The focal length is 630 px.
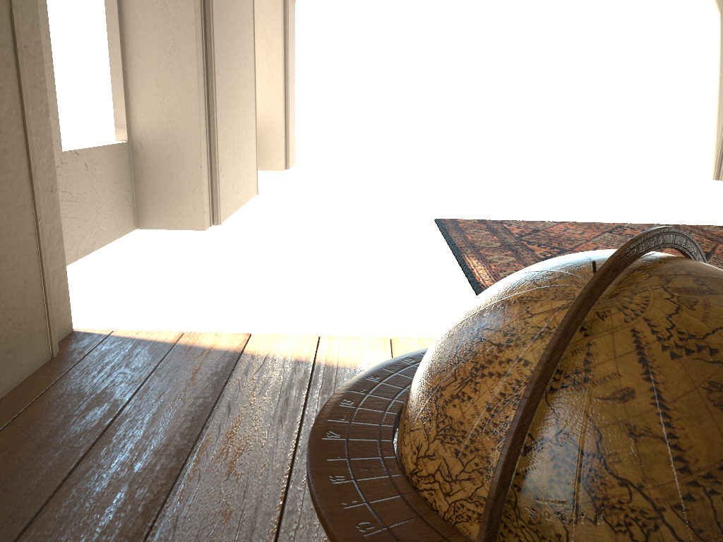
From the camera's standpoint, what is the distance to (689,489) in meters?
0.87

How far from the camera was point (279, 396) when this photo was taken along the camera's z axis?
3662 mm

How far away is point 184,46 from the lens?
769 centimetres

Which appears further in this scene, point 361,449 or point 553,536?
point 361,449

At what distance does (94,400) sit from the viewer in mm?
3555

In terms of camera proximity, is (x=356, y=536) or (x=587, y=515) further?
(x=356, y=536)

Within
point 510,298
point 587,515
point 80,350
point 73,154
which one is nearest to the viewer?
point 587,515

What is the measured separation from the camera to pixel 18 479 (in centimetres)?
280

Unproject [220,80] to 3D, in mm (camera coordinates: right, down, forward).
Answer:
(-1931, -2781, 8583)

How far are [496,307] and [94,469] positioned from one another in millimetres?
2412

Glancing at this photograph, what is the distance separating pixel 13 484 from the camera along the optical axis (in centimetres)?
277

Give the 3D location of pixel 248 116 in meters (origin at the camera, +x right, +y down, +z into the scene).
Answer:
(-1.92, -2.83, 10.60)

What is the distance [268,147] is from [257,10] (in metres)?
3.19

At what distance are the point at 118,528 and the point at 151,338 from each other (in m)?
2.16

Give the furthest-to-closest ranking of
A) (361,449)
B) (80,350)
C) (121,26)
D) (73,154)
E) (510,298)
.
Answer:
(121,26) > (73,154) > (80,350) > (361,449) > (510,298)

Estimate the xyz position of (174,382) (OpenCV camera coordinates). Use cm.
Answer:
(-114, 60, 381)

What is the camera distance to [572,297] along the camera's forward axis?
42.5 inches

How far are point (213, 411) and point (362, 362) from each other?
112 cm

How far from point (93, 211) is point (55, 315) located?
9.73 ft

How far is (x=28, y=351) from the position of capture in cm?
383

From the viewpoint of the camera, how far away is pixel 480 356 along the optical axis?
1.10 m

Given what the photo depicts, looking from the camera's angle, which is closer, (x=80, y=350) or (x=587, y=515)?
(x=587, y=515)

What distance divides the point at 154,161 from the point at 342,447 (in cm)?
754
